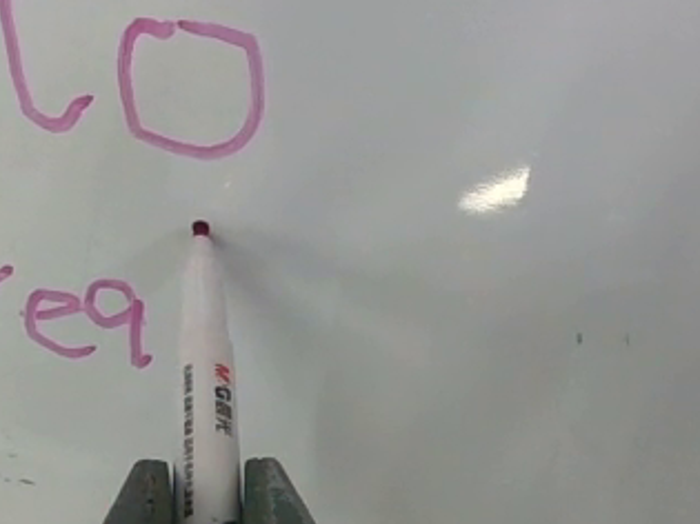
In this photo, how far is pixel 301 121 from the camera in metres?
0.175

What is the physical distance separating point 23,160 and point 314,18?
2.52 inches

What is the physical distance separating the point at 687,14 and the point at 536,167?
3.3 cm

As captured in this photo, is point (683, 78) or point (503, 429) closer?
point (683, 78)

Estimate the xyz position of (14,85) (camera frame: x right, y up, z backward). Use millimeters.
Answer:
(-63, 33, -176)

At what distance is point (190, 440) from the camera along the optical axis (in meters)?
0.139

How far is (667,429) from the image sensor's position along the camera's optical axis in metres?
0.202

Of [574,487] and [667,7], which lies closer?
[667,7]

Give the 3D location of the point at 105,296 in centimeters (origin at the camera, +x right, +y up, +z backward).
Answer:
(-5.2, -0.7, -20.0)

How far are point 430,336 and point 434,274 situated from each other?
1.5cm

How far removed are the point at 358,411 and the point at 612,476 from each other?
0.056 metres

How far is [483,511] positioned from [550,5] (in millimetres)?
114

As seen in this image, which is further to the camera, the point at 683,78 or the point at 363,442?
the point at 363,442

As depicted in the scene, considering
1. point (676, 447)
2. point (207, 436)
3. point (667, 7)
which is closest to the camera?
point (207, 436)

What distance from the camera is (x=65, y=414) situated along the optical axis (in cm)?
22.0

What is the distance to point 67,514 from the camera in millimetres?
240

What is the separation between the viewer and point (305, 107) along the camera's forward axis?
0.174 meters

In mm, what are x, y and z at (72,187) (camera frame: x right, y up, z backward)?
(-55, 15, -187)

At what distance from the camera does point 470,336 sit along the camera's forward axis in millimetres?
195

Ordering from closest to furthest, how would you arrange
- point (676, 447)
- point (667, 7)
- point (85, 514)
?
point (667, 7)
point (676, 447)
point (85, 514)

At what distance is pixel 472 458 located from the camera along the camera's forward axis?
0.697ft

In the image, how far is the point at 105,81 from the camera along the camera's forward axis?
0.174 m

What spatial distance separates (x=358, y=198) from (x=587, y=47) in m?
0.046
